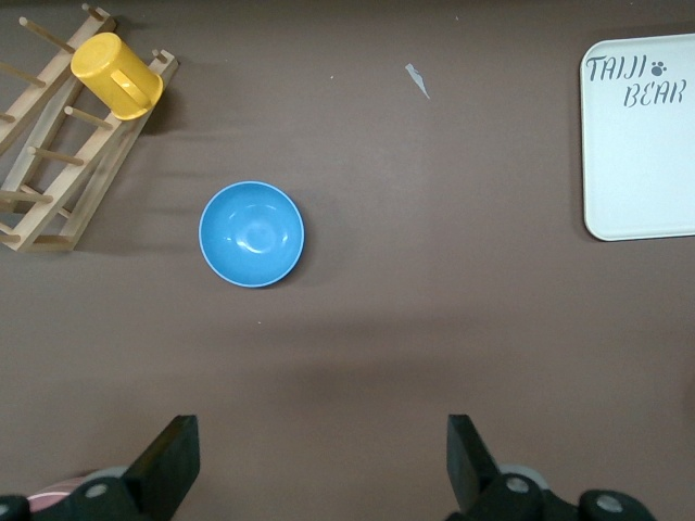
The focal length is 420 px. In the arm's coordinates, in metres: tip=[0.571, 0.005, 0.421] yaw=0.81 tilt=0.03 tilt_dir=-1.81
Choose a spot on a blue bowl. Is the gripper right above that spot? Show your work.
Blue bowl: at (252, 227)
Spot straight below the gripper: (353, 278)
Gap right in the picture ≈ -0.135 m
Gap up in the picture ≈ 0.073 m
Picture right, in the arm's axes = (cos(yaw), sin(yaw)) = (cos(0.81), sin(0.81)) = (0.689, 0.724)
Picture up, in the arm's axes = (-sin(yaw), cos(yaw)) = (-0.724, 0.689)
Move = gap right * picture right + gap up * picture up = -0.135 * (0.689, 0.724) + 0.073 * (-0.724, 0.689) = (-0.146, -0.047) m
Target = tip + move = (0.571, 0.005) + (-0.146, -0.047) = (0.425, -0.042) m
Distance to move = sqrt((-0.146)^2 + (-0.047)^2) = 0.153 m
Lined up (within 0.02 m)? 0.153 >= 0.02, so no
